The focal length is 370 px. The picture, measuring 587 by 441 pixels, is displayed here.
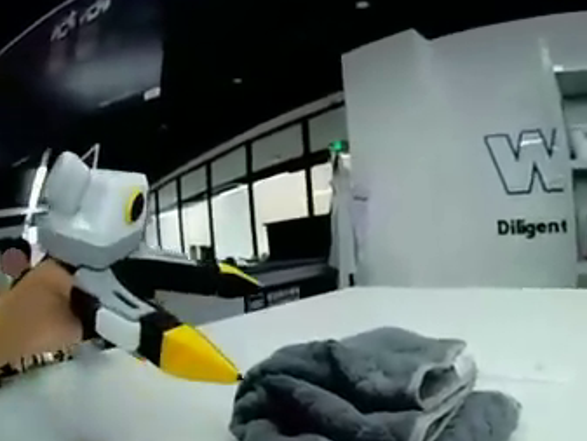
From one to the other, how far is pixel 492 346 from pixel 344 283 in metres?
2.307

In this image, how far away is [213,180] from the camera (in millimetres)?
5587

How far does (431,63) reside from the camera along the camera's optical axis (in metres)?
2.689

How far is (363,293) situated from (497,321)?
1.637ft

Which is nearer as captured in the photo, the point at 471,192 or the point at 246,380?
the point at 246,380

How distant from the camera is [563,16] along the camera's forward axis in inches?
76.47

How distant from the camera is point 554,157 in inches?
81.17

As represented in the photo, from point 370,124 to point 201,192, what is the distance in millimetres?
3526

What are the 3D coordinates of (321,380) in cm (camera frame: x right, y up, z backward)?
(1.9, -11.6, -25.0)

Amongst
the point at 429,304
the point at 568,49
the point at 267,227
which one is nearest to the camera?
the point at 429,304

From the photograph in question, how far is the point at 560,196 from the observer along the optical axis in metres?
2.036

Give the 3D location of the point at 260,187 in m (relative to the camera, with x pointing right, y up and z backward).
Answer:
(-0.438, 0.441, -4.860)

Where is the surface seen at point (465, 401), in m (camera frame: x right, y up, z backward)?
(0.127, -0.133, -0.229)

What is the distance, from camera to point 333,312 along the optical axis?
80.6cm

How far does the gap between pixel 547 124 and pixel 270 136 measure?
3.327 metres

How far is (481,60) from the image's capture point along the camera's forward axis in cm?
242.0

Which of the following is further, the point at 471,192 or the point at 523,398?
the point at 471,192

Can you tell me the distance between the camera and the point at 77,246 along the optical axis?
22.9cm

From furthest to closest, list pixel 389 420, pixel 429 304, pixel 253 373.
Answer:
pixel 429 304 > pixel 253 373 > pixel 389 420

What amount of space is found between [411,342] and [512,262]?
2.424m

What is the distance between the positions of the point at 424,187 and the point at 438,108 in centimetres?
64.9

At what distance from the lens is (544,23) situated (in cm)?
205.6

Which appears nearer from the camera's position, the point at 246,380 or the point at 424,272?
the point at 246,380
